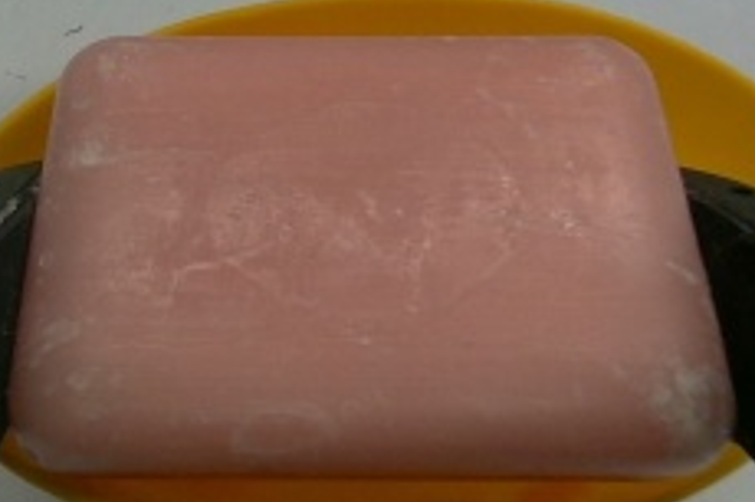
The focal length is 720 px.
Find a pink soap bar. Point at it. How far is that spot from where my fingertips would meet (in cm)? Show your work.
Where the fingertips would meet: at (340, 208), depth ≈ 11.4 cm
Pink soap bar: at (369, 283), depth ≈ 6.5 cm
Forward = object depth - fingertip depth = 6.5 - 11.4 = -4.9 cm
Right of the fingertips ≈ -0.1 cm
Down from the fingertips ≈ 0.4 cm
Total distance = √(forward² + right² + down²) = √((-4.9)² + (-0.1)² + 0.4²) = 4.9 cm
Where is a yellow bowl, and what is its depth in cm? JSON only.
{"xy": [746, 139], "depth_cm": 10.4}
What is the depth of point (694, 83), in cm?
10.5
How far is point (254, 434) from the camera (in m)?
0.06
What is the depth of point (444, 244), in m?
0.07
